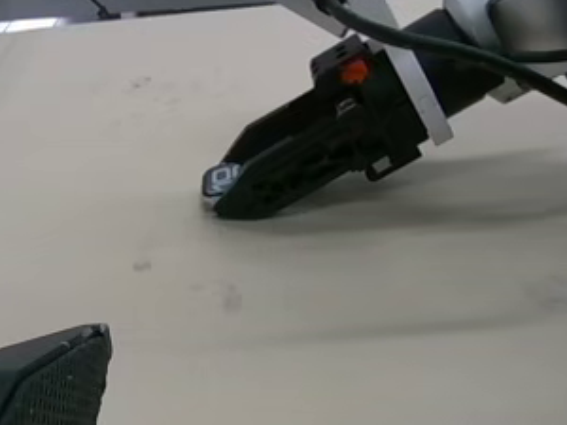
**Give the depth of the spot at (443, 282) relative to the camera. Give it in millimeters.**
326

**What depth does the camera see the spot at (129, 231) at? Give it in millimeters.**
391

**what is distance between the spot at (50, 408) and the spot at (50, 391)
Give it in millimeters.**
2

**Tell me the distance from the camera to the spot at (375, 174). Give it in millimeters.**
371

